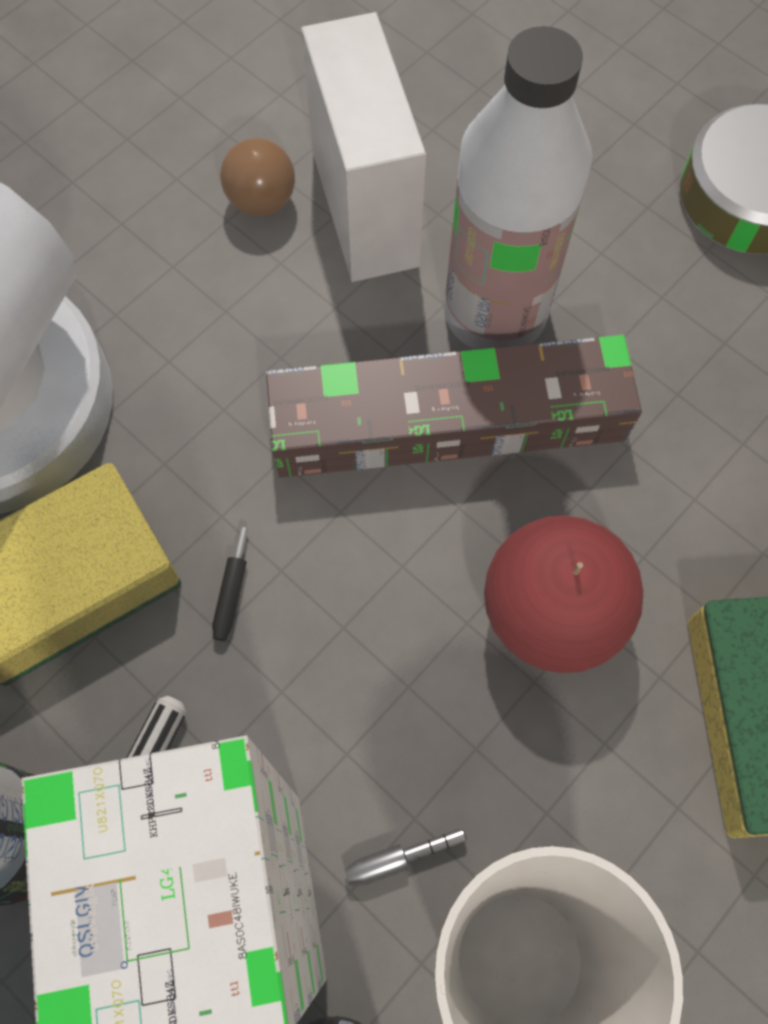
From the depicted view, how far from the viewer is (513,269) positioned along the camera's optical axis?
1.596ft

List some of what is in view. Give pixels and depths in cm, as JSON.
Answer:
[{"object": "plug", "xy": [398, 858], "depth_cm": 45.6}, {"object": "ball", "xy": [257, 177], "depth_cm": 55.9}]

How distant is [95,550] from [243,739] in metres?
0.222

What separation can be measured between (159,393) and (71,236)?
11.9 cm

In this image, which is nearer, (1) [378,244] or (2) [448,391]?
(2) [448,391]

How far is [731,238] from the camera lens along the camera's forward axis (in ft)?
1.886

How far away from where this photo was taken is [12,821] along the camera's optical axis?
39.5 cm

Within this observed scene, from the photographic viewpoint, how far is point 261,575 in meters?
0.516

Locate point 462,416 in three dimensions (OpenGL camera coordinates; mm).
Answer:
(40, 48, -508)

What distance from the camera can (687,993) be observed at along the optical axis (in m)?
0.447

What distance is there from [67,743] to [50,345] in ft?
0.665

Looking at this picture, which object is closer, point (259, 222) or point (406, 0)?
point (259, 222)

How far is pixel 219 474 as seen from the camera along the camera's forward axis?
53.6 centimetres

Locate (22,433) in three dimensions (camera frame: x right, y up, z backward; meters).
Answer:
(-0.181, 0.039, -0.506)

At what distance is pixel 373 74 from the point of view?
1.675ft

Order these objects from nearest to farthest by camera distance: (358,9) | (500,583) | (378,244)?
(500,583)
(378,244)
(358,9)

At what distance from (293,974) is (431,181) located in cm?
45.5

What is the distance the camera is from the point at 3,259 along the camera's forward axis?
44.0 cm
